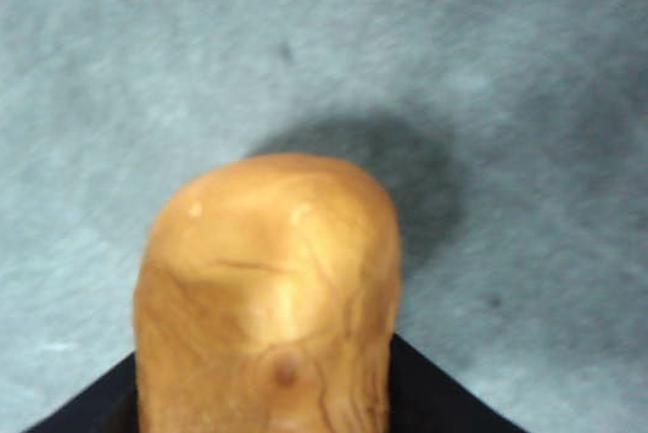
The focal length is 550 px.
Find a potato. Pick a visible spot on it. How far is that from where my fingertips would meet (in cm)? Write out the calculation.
Where the fingertips would meet: pixel (272, 349), depth: about 12.3 cm
Potato: pixel (271, 331), depth: about 8.0 cm
Ahead = object depth - fingertip depth = 8.0 - 12.3 = -4.3 cm
Right of the fingertips: about -0.1 cm
Down from the fingertips: about -1.3 cm
Distance = sqrt(ahead^2 + right^2 + down^2) = sqrt((-4.3)^2 + (-0.1)^2 + (-1.3)^2) = 4.5 cm
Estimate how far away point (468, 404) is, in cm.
8.8
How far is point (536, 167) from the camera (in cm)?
11.4
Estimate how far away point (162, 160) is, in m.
0.13
